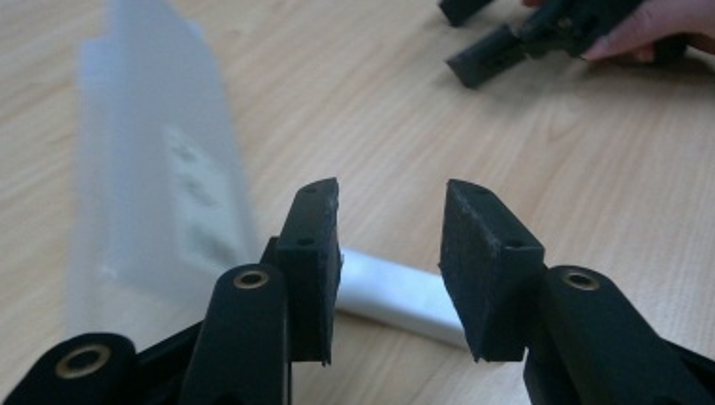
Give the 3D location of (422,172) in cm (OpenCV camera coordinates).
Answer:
(3.4, -1.6, 21.4)

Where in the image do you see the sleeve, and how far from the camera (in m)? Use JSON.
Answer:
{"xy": [157, 153], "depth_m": 0.123}

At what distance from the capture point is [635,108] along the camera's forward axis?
24.6cm

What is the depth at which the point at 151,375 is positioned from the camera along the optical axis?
0.06 metres

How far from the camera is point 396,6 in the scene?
0.31 metres

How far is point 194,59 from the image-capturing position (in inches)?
7.68

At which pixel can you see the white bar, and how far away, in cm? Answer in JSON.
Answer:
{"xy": [397, 294], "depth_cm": 15.5}

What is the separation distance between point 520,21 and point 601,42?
0.287 ft

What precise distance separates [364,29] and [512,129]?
0.13 metres

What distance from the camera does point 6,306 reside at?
16.9cm

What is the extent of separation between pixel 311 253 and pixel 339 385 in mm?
100

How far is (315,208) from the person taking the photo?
0.296ft

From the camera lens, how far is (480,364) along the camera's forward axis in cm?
15.9

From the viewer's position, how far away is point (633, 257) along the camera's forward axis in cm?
18.7

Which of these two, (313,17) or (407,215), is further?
(313,17)

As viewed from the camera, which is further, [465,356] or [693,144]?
[693,144]

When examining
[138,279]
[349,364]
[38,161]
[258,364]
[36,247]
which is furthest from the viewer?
[38,161]

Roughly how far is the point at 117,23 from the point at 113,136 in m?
0.06

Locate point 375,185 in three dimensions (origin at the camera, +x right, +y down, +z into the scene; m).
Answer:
(0.009, -0.009, 0.208)
